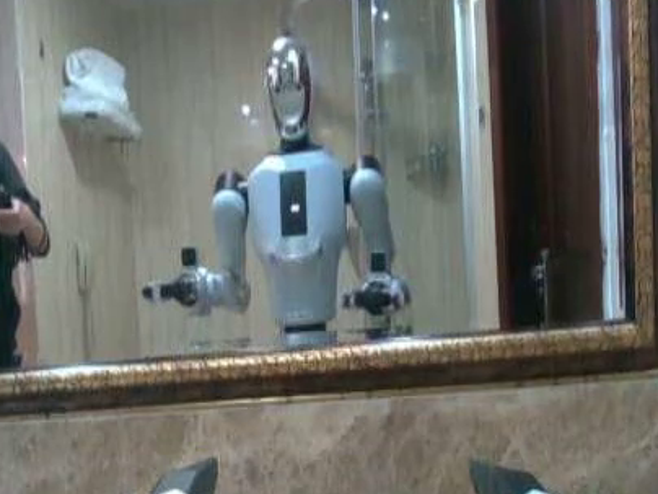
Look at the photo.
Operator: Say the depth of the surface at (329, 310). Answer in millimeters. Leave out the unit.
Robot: 1580
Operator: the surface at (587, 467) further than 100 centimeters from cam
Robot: no
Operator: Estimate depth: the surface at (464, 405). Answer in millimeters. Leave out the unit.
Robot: 687
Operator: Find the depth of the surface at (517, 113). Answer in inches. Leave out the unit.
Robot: 71.3
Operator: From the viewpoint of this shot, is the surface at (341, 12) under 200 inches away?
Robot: yes
